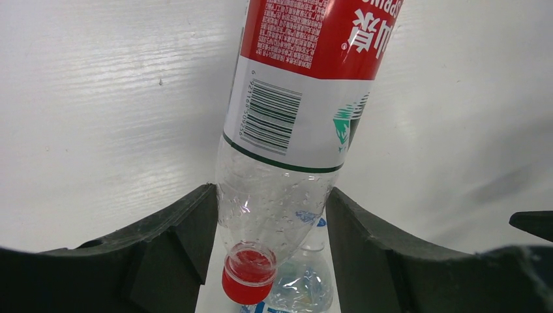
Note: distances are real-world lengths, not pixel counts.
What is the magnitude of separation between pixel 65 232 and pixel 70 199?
0.028m

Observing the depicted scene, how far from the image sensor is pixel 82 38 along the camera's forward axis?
0.602 feet

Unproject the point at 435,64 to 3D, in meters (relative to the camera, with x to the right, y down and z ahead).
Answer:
(0.136, -0.084, 0.247)

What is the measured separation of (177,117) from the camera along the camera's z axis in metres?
0.211

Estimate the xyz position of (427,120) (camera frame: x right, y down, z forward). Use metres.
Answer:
(0.137, -0.036, 0.262)

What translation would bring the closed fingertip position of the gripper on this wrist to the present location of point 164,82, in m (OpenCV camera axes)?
(-0.079, -0.072, 0.053)

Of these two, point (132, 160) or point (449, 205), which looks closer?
point (132, 160)

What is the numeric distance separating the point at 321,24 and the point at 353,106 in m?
0.034

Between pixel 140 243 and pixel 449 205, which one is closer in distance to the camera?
pixel 140 243

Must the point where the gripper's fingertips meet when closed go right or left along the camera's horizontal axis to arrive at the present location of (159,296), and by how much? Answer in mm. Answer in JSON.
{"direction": "left", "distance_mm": 29}

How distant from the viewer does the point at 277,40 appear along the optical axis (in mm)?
100

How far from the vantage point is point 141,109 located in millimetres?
204

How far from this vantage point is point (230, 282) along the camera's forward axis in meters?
0.142

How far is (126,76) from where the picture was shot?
196 millimetres

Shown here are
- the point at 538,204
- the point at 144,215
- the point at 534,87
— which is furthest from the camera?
the point at 538,204

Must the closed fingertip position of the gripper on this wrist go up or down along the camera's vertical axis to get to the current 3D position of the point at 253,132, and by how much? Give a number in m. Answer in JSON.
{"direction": "up", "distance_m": 0.027}

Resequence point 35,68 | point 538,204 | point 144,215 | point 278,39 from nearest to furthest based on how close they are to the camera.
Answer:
point 278,39 < point 35,68 < point 144,215 < point 538,204

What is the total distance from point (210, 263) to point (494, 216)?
31.4 cm

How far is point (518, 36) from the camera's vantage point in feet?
0.848

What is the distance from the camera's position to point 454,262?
0.135 ft

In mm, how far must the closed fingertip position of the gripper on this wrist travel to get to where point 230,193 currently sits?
28

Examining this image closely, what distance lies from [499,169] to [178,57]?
13.14 inches

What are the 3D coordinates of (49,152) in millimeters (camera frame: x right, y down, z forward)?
(-163, -5, 198)

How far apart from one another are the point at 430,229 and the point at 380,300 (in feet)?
0.904

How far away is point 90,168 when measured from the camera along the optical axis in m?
0.207

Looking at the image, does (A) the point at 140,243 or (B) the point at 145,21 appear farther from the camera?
(B) the point at 145,21
